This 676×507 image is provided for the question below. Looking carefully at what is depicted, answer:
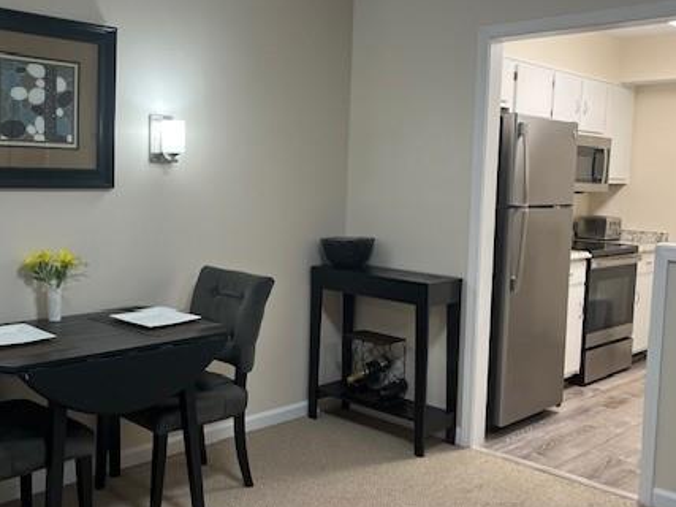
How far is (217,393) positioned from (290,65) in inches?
70.1

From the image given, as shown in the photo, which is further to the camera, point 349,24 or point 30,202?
point 349,24

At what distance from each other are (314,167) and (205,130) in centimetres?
75

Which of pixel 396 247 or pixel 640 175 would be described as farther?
pixel 640 175

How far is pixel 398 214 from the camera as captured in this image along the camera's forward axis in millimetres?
4255

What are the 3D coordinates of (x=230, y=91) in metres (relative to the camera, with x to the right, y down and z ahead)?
(-0.52, -0.78, 3.80)

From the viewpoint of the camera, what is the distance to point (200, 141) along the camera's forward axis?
370cm

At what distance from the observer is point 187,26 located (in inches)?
141

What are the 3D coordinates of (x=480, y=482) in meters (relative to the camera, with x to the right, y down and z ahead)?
(0.63, 1.01, 3.55)

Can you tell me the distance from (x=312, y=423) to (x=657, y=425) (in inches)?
67.5

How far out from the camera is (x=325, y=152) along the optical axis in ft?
14.2

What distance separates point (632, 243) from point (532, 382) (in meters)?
1.96

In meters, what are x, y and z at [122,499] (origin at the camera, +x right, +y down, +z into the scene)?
(-0.87, 0.99, 3.18)

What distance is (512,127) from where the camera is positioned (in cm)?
400

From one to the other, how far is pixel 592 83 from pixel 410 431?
276 centimetres

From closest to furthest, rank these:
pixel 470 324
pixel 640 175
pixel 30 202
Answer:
1. pixel 30 202
2. pixel 470 324
3. pixel 640 175

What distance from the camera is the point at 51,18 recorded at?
3.07 meters

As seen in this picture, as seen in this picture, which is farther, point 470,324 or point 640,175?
point 640,175

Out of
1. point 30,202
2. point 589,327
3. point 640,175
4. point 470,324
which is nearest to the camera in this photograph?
point 30,202

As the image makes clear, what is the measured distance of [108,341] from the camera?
111 inches

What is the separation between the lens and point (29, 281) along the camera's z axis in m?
3.11

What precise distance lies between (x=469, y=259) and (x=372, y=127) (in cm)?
93

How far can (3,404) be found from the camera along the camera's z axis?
2855mm
